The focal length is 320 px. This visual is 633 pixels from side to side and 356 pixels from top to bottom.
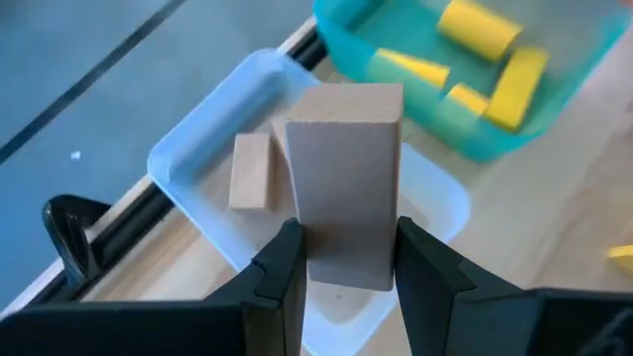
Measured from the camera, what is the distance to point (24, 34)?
4.831 feet

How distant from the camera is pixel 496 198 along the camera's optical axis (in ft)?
0.784

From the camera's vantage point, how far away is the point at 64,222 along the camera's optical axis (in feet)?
0.862

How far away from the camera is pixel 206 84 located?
4.219 feet

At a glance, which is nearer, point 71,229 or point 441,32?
point 71,229

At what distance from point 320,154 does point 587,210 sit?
24.3 cm

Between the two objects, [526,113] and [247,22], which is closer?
[526,113]

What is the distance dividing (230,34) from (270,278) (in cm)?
147.4

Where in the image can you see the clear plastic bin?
(188, 148)

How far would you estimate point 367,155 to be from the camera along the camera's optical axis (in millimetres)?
77

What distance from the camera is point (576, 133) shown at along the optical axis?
0.810 feet

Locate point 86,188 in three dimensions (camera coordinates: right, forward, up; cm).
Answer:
(-89.3, 122.0, -2.9)

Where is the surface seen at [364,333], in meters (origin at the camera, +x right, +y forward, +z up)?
(0.032, 0.224, -0.108)

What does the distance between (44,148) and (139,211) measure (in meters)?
1.440

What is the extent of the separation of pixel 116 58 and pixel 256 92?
4.844 ft

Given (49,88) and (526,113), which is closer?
(526,113)

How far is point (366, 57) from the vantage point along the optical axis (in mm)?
234

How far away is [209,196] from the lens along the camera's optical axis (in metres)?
0.271
